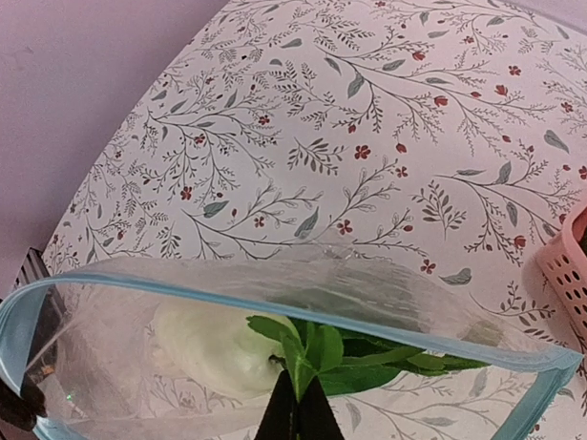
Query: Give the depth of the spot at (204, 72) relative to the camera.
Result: About 44.8 cm.
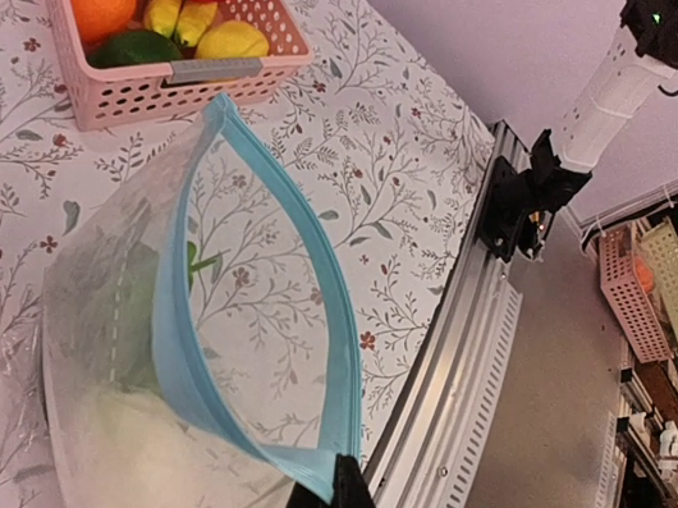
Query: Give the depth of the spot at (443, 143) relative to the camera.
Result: About 59.0 cm.
